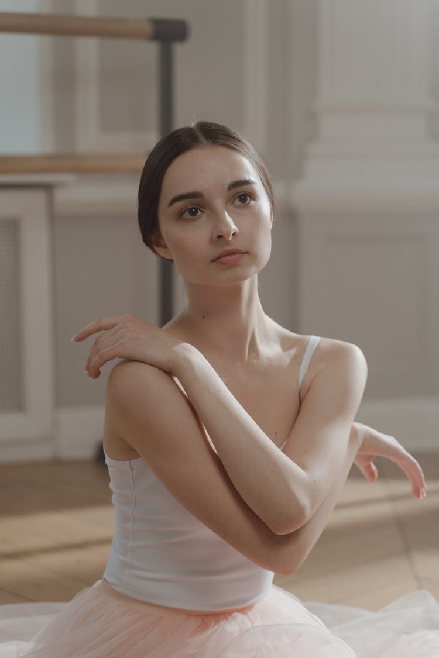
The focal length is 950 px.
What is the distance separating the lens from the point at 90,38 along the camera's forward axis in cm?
350

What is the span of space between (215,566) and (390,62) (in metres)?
2.74

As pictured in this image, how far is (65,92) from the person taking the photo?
3.52m

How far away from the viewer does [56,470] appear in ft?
11.3

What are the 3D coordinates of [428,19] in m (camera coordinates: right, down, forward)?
(0.81, -1.20, 3.69)

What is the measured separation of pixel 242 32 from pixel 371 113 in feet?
1.93

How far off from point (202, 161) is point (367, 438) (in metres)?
0.57

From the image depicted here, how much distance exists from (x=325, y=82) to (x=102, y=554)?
80.7 inches

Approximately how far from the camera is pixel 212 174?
1.38 meters

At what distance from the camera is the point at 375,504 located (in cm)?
303

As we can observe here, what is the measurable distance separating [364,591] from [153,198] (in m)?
1.30

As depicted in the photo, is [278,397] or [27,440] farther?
[27,440]

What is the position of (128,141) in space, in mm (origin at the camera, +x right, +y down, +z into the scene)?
(-342, -703, 3584)

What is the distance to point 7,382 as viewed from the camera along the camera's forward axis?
3.52 metres

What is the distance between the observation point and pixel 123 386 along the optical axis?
1331 millimetres

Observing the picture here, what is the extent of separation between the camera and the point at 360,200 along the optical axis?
367 cm

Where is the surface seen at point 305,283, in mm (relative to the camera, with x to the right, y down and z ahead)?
(336, -178, 3713)

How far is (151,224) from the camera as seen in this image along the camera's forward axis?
147 cm

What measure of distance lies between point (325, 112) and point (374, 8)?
439 mm

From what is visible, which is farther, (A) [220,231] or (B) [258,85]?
(B) [258,85]

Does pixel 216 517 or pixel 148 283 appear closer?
pixel 216 517
